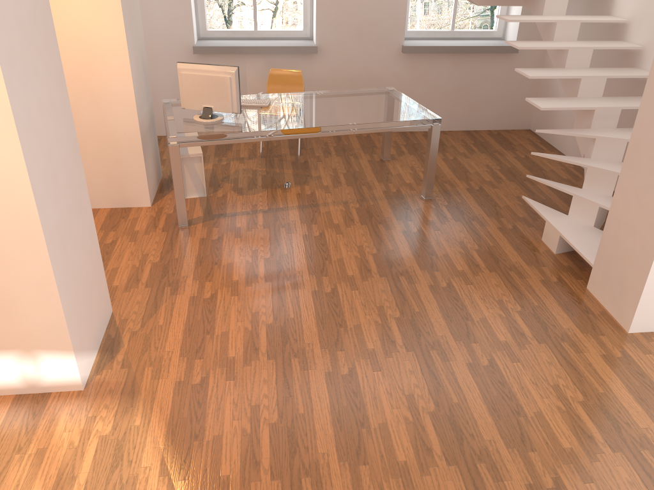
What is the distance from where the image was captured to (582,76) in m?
4.64

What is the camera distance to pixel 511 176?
222 inches

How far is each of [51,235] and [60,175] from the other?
0.33 meters

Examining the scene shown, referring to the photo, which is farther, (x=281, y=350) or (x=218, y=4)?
(x=218, y=4)

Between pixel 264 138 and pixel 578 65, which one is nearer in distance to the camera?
pixel 264 138

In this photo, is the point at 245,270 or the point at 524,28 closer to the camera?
the point at 245,270

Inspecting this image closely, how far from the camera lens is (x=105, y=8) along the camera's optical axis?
13.4 feet

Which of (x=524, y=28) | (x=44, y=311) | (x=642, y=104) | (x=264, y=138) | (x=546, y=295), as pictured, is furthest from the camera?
(x=524, y=28)

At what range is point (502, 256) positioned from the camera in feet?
13.9

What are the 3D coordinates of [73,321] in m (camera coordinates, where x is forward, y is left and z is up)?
(2.83, 1.27, -0.38)

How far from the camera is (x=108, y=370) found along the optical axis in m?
3.09

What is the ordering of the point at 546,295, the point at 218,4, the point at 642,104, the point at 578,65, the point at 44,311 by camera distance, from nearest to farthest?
the point at 44,311
the point at 642,104
the point at 546,295
the point at 578,65
the point at 218,4

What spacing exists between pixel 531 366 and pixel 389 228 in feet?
5.79

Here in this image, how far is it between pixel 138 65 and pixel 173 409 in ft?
9.82

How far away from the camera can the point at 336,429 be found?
2750mm

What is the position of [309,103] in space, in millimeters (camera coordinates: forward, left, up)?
(5072, 157, 1267)

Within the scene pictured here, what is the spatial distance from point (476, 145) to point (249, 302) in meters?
3.85

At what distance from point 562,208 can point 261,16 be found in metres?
5.12

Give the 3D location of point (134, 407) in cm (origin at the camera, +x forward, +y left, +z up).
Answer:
(285, 97, -82)

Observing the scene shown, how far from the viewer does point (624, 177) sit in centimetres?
344

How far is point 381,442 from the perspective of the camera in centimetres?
269

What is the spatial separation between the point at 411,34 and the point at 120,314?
15.7ft

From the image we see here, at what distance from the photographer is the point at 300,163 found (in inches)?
230
